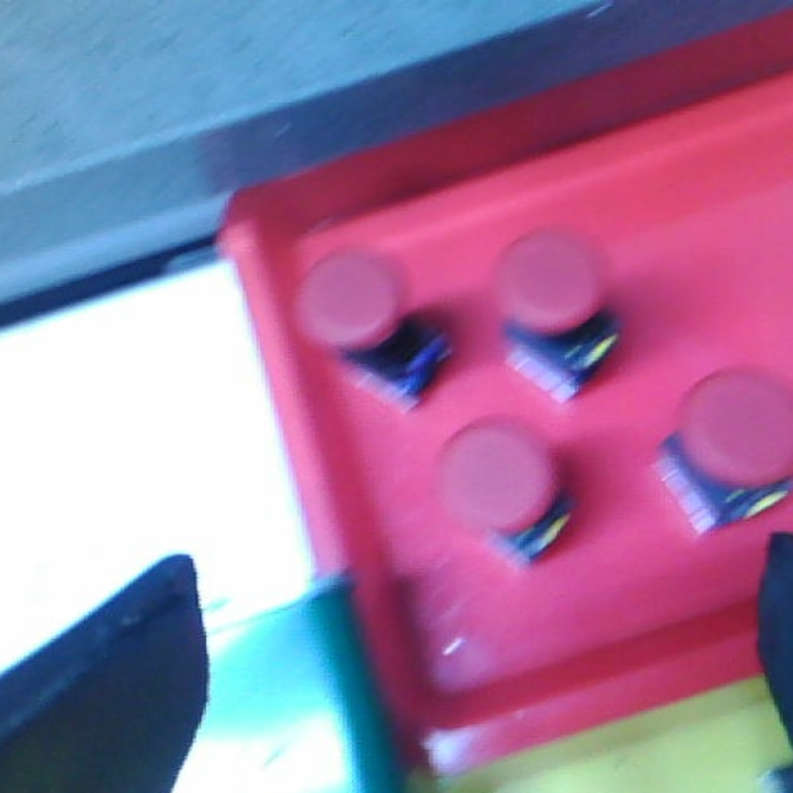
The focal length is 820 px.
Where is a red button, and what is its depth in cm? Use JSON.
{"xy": [497, 470], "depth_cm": 25.6}
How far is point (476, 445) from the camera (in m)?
0.259
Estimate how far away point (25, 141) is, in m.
0.296
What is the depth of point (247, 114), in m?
0.290
